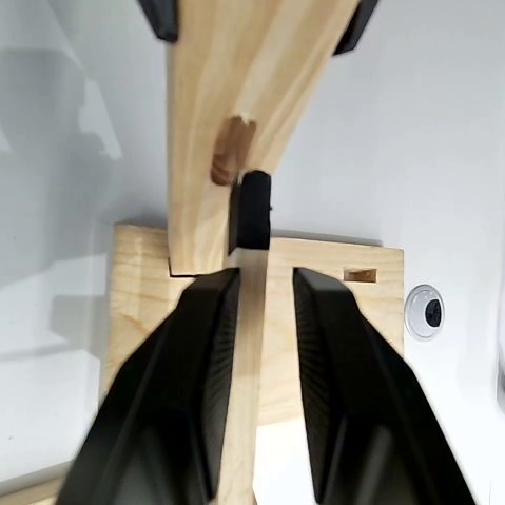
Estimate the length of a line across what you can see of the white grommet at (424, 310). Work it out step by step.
True span ~ 5.7 cm
Opposite edges: (424, 284), (424, 340)
Span in pixels = 340 - 284 = 56 px
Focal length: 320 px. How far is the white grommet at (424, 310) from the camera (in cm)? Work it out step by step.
Distance from the camera = focal length * true span / span in pixels = 320 * 5.7 / 56 = 32.6 cm
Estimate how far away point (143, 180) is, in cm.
22.0
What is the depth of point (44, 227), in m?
0.195
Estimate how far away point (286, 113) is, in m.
0.088
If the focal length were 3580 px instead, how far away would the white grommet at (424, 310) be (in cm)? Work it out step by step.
Distance from the camera = focal length * true span / span in pixels = 3580 * 5.7 / 56 = 364.4 cm
